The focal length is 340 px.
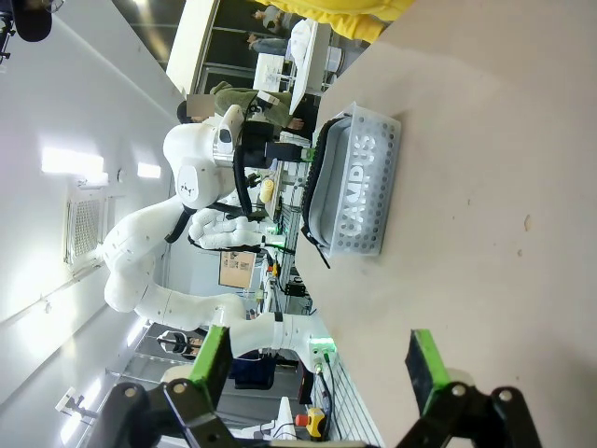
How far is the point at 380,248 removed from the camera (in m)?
0.500

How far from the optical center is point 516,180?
0.747ft

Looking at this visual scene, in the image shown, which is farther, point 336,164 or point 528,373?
point 336,164

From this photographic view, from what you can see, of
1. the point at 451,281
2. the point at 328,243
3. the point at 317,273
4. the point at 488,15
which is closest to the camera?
the point at 488,15

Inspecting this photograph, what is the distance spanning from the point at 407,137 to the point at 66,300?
3841mm

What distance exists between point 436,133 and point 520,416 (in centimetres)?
36.8

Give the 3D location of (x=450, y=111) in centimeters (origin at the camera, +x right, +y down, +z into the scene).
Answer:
(17.7, -13.9, 34.1)

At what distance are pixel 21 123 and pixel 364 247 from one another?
3357mm

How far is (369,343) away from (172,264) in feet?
17.634

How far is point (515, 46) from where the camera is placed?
0.682 feet

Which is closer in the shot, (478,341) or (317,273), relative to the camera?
(478,341)

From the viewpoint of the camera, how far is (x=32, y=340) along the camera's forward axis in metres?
2.473

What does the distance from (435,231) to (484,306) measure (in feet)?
0.432

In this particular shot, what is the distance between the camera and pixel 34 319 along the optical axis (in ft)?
8.393

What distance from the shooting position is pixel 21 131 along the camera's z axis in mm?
2323

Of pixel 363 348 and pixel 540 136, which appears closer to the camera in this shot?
pixel 540 136

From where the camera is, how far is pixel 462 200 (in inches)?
12.47

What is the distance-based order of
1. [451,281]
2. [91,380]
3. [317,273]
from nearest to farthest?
[451,281], [317,273], [91,380]

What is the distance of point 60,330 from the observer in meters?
2.949

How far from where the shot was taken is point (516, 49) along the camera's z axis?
0.208 m

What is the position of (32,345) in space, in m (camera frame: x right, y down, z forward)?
(-2.515, 1.070, 2.462)

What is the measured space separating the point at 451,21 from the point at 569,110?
0.231 metres

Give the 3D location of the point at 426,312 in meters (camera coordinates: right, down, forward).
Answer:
(0.163, 0.095, 0.388)
